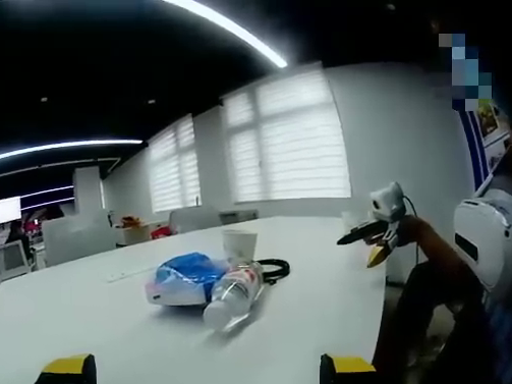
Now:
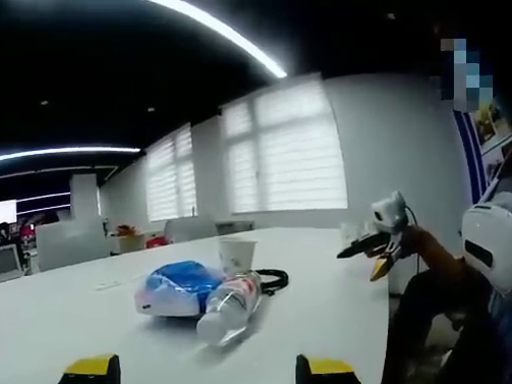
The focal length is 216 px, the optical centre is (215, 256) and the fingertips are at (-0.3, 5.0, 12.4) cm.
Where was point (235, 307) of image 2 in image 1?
[238, 295]
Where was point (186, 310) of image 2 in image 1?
[193, 299]
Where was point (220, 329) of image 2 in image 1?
[225, 316]
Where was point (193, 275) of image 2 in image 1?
[199, 266]
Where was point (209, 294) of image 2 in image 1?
[214, 284]
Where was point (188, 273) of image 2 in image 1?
[194, 265]
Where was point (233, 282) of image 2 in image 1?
[236, 273]
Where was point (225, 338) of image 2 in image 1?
[230, 324]
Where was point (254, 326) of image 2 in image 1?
[256, 313]
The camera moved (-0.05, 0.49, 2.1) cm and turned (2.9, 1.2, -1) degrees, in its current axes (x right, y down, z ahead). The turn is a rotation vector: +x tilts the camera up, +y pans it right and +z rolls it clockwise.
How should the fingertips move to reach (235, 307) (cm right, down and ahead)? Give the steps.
Match in image 1: (238, 295)
Lens distortion: small
With the camera's turn undone = (238, 295) rotated by (-2.9, -1.2, 1) degrees = (233, 307)
Parallax in x = 233 − 235 = -2 px, too small to triangulate
Estimated depth ≈ 25.6 cm
Right of the camera = (x − centre x) × depth ÷ focal length = (235 − 215) × 25.6 ÷ 216 = 2.4 cm
Down from the camera = (y − centre y) × depth ÷ focal length = (307 − 256) × 25.6 ÷ 216 = 6.0 cm
Offset = (right, down, depth) − fingertips = (2.4, 6.0, 25.6) − (-0.3, 5.0, 12.4) = (2.7, 1.0, 13.2) cm
If I closed now, would that point be between the fingertips? no
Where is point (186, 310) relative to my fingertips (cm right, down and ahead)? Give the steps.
Match in image 1: (193, 299)
Lens distortion: small
With the camera's turn undone = (193, 299) rotated by (-2.9, -1.2, 1) degrees = (187, 310)
Parallax in x = 187 − 186 = 1 px, too small to triangulate
Estimated depth ≈ 26.6 cm
Right of the camera = (x − centre x) × depth ÷ focal length = (186 − 215) × 26.6 ÷ 216 = -3.6 cm
Down from the camera = (y − centre y) × depth ÷ focal length = (310 − 256) × 26.6 ÷ 216 = 6.7 cm
Offset = (right, down, depth) − fingertips = (-3.6, 6.7, 26.6) − (-0.3, 5.0, 12.4) = (-3.3, 1.7, 14.2) cm
If I closed now, would that point be between the fingertips? no
